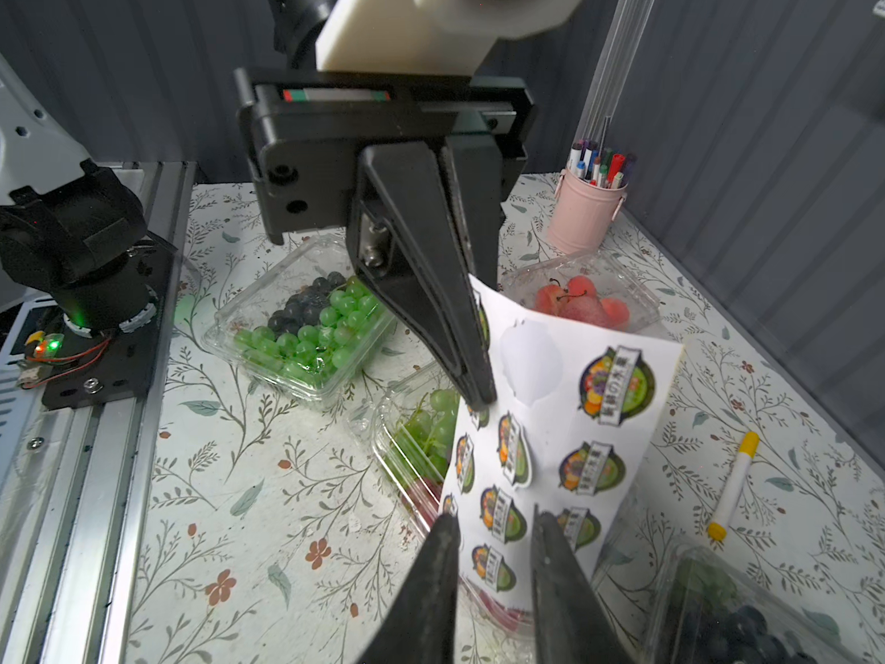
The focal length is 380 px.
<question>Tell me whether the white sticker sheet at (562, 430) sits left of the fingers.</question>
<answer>no</answer>
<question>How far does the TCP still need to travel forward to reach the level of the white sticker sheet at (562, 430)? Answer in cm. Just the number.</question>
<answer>1.8</answer>
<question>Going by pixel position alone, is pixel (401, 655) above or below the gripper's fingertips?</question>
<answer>below</answer>
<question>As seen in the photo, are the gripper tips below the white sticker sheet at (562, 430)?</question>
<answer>yes</answer>
